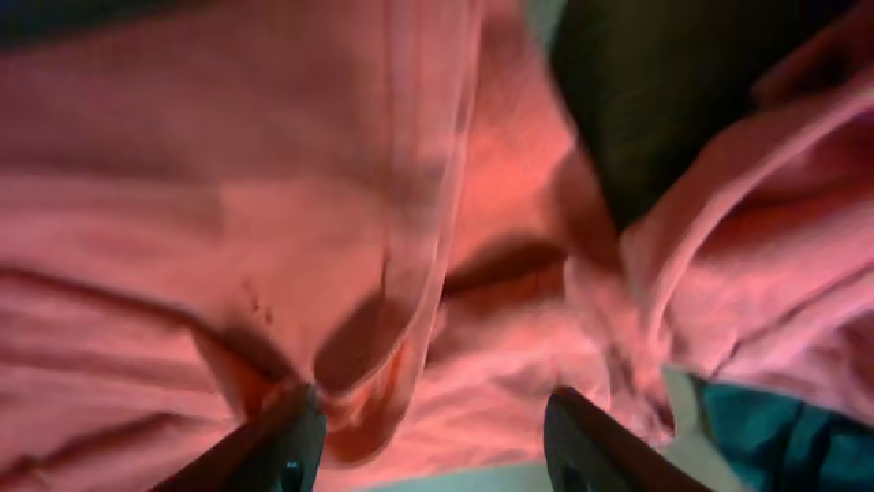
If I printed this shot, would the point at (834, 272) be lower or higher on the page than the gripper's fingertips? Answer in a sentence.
In the shot, the point at (834, 272) appears higher than the gripper's fingertips.
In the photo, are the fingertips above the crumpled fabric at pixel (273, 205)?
Nope.
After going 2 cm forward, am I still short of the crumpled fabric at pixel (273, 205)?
Yep
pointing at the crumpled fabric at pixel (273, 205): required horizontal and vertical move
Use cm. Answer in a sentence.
You'd go 4.3 cm to the left and 3.1 cm up.
